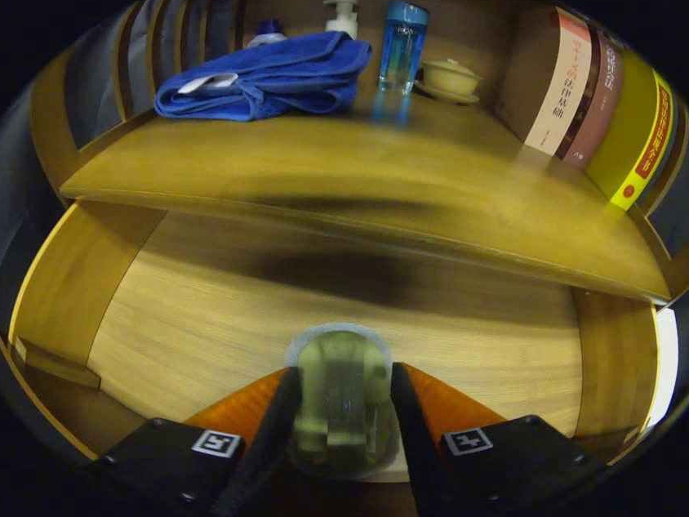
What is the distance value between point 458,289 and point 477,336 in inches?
1.99

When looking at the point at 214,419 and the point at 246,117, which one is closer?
the point at 214,419

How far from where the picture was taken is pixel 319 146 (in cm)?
15.2

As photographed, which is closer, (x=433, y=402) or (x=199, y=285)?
(x=433, y=402)

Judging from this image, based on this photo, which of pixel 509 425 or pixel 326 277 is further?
pixel 326 277

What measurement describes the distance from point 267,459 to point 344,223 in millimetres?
109

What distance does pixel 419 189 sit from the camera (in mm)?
129

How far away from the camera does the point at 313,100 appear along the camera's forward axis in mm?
177

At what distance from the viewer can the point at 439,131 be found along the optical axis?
0.19 meters

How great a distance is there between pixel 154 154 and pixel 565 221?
288 millimetres

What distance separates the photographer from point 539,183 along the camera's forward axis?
0.16 metres

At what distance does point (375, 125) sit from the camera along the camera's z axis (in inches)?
7.27

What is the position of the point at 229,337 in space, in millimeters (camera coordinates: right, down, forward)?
(-89, 70, 186)

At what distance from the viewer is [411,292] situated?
0.22 meters

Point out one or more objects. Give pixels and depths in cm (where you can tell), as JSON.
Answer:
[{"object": "folded blue towel", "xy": [267, 81], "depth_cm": 15.0}, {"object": "open drawer", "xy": [206, 304], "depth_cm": 20.1}, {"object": "brown wooden countertop", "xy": [336, 183], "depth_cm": 12.7}, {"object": "white pump bottle", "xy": [343, 15]}, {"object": "small lidded cream bowl", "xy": [450, 78], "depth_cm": 23.7}]

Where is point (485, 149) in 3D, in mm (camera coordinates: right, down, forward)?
(115, -103, 181)

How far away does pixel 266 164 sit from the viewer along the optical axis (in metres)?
0.14

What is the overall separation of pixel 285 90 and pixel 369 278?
0.614 ft
